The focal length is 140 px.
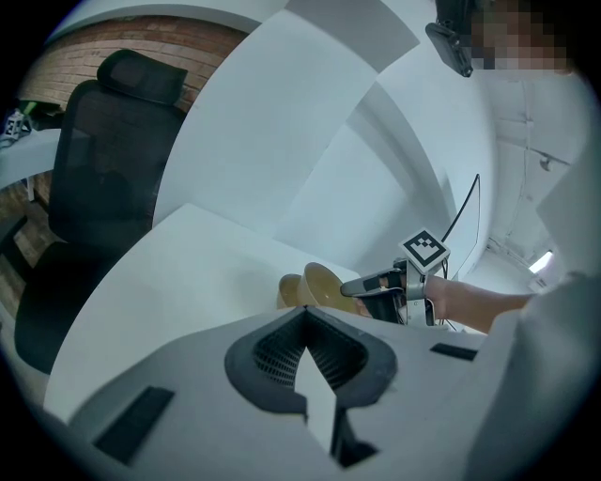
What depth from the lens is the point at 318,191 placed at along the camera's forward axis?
62.7cm

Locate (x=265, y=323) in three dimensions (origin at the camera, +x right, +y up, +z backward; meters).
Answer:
(-0.022, -0.051, -0.075)

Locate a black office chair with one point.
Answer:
(102, 159)

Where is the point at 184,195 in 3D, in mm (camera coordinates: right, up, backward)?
(-362, 131, -352)

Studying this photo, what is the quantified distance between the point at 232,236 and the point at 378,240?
879 millimetres

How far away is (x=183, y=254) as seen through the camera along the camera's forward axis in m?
0.216

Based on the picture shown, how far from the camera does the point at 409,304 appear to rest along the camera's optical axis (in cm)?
16.8

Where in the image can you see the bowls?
(323, 287)

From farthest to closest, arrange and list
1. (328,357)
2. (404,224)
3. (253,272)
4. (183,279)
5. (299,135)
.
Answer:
(404,224), (299,135), (253,272), (183,279), (328,357)

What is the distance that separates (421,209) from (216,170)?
1243mm

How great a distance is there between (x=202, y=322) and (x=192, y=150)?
433 mm

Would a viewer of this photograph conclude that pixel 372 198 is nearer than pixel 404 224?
Yes

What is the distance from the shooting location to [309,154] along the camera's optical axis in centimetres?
39.4

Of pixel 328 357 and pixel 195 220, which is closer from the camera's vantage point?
pixel 328 357

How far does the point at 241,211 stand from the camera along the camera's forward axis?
424mm

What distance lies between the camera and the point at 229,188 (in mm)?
383

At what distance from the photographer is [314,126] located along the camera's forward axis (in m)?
0.355

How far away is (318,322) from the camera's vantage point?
83mm

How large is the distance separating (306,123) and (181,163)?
38.4 centimetres
